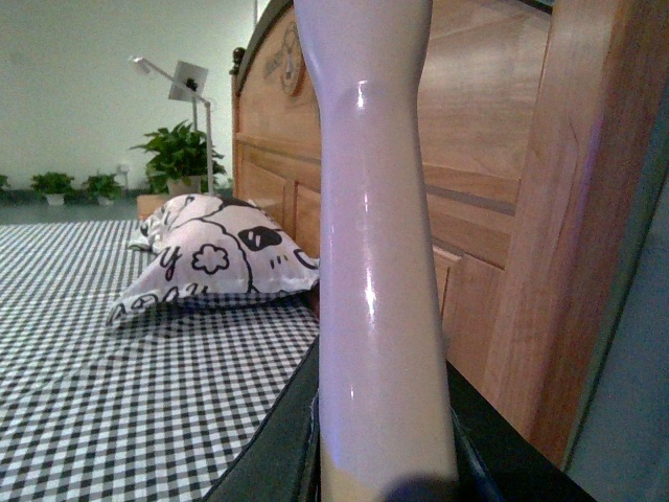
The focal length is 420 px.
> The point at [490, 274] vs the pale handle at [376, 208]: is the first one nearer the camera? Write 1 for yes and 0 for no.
0
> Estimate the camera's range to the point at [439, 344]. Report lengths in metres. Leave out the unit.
0.077
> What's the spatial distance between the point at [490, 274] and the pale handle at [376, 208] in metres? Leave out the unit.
0.359
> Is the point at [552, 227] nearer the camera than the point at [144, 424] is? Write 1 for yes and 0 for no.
1
